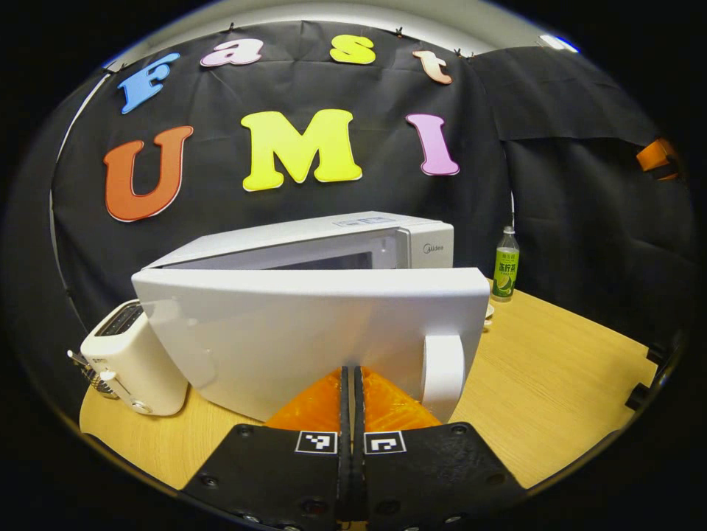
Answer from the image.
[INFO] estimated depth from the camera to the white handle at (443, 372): 10.8 cm
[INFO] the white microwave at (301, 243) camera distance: 24.5 cm
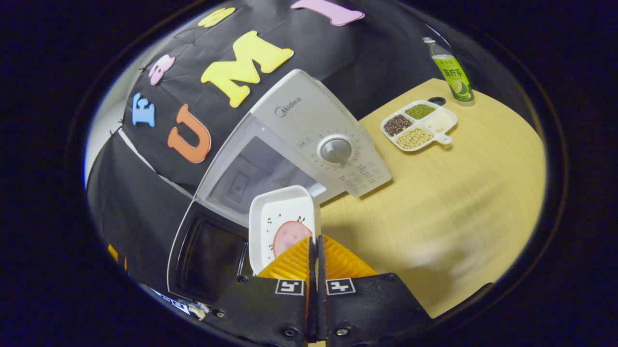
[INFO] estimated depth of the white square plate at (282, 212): 20.0 cm
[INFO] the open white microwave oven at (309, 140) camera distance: 18.9 cm
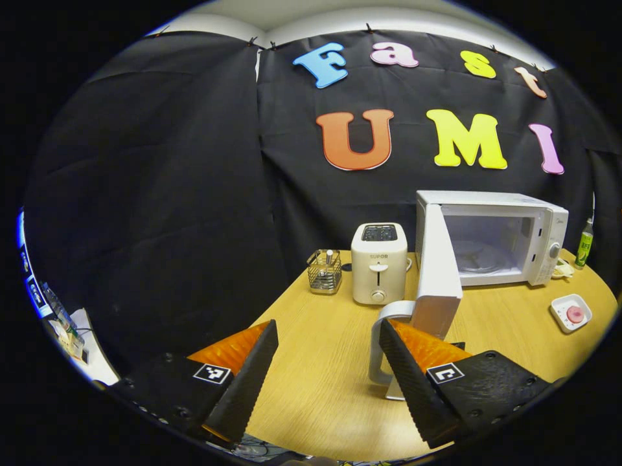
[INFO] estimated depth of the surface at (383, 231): 47.7 cm
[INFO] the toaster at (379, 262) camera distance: 37.7 cm
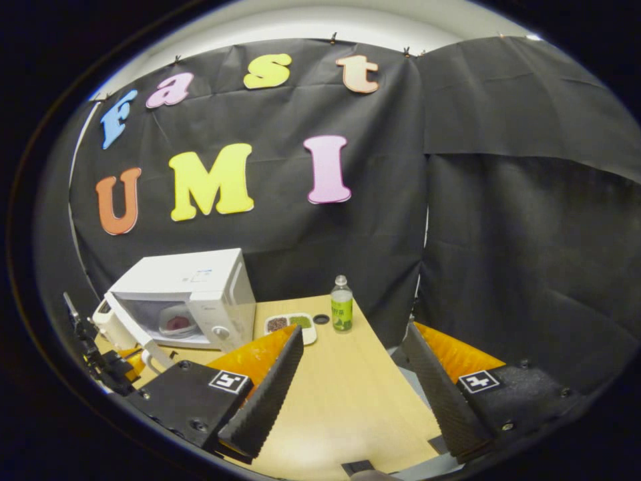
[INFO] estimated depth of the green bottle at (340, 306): 54.0 cm
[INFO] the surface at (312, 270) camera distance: 88.3 cm
